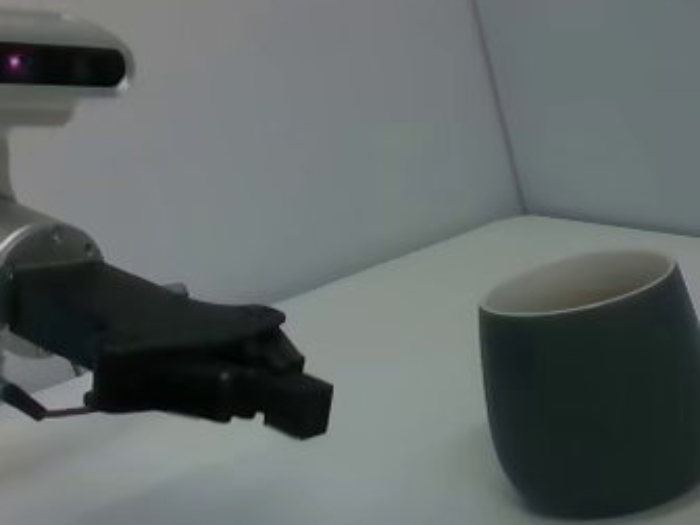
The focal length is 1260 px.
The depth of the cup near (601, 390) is 47 centimeters.
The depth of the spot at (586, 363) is 47 centimeters.
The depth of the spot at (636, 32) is 80 centimeters.
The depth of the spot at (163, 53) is 89 centimeters.
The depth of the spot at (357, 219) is 96 centimeters.
